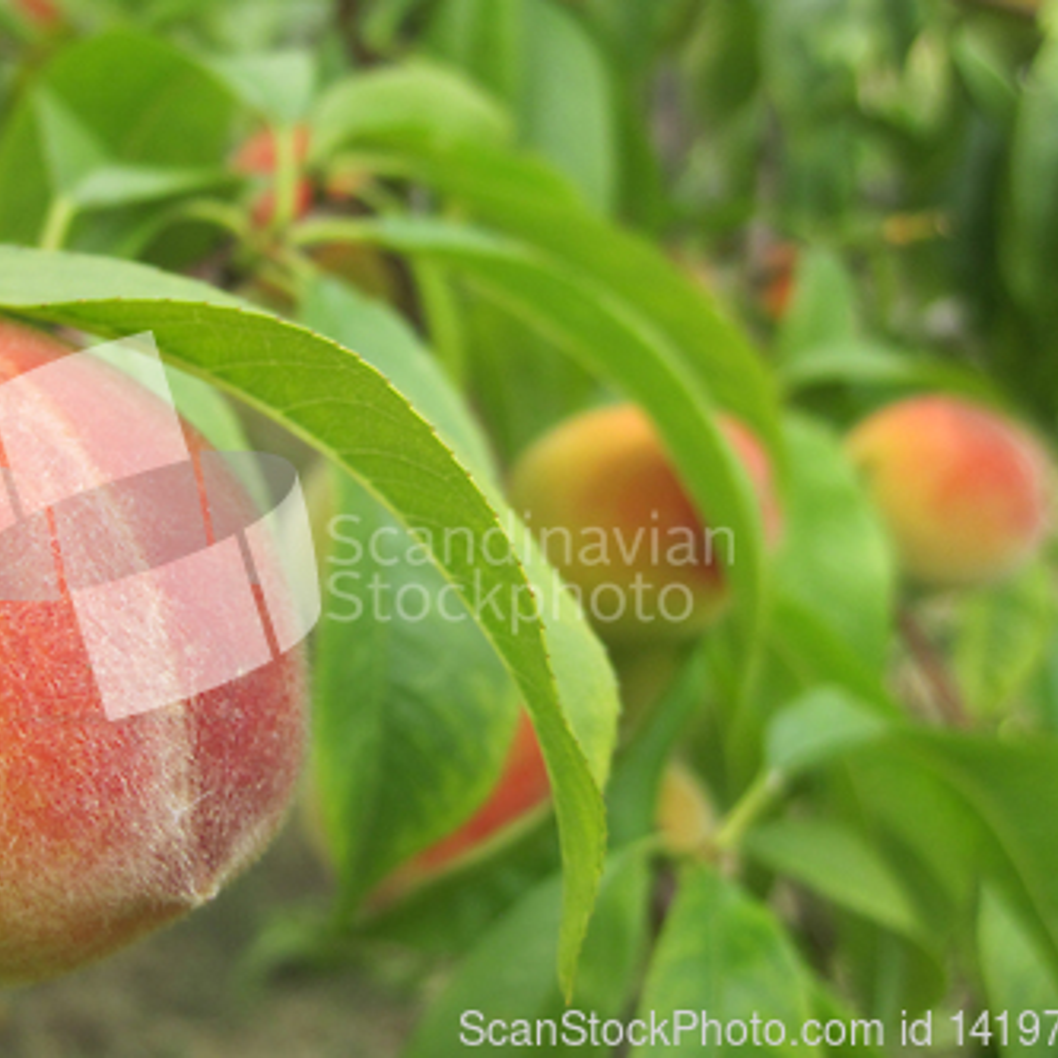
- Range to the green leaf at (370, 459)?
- about 16.1 centimetres
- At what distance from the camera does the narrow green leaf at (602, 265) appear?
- about 26.2 centimetres
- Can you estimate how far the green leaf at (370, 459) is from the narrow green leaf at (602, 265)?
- about 11.4 centimetres
